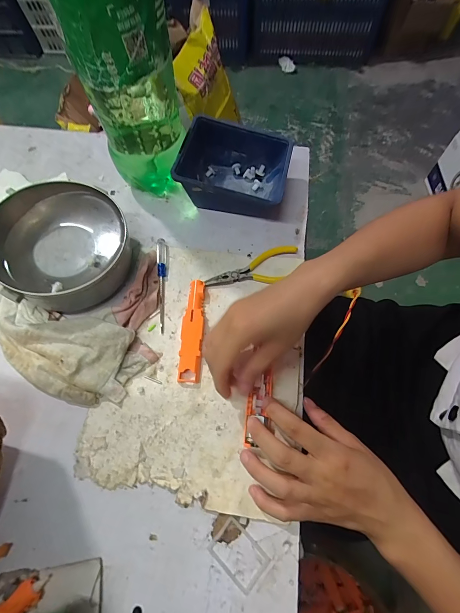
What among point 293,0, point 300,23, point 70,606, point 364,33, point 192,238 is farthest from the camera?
point 364,33

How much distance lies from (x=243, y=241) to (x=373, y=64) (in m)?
1.709

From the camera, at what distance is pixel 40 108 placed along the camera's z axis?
149.7 centimetres

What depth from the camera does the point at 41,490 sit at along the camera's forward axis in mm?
276

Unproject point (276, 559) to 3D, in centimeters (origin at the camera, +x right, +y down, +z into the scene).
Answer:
(3.9, 21.2, 24.8)

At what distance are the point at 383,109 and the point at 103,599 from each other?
1837mm

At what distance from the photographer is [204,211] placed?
0.415 metres

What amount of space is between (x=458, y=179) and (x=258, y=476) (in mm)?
1279

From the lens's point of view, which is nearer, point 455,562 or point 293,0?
point 455,562

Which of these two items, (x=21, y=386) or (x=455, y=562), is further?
(x=21, y=386)

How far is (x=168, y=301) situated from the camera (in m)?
0.357

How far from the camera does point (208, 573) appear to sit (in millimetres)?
245

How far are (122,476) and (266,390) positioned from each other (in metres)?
0.158

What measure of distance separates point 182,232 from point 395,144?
137.3 centimetres

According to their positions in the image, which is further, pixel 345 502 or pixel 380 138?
pixel 380 138

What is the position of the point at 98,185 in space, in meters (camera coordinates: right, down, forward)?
(-0.199, -0.183, 0.447)

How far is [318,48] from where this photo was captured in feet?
4.469

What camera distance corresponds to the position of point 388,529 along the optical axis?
24.4cm

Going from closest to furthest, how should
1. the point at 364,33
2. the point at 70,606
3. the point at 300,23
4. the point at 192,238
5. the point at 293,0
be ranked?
1. the point at 70,606
2. the point at 192,238
3. the point at 293,0
4. the point at 300,23
5. the point at 364,33

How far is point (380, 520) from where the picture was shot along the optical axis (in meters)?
0.242

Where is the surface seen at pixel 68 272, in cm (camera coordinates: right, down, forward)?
(-18.4, -3.9, 33.7)

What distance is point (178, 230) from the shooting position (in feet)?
1.316

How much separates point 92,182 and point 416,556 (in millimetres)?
569
